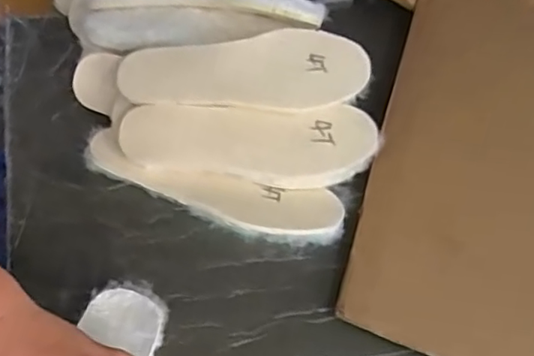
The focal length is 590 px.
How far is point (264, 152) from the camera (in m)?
0.58
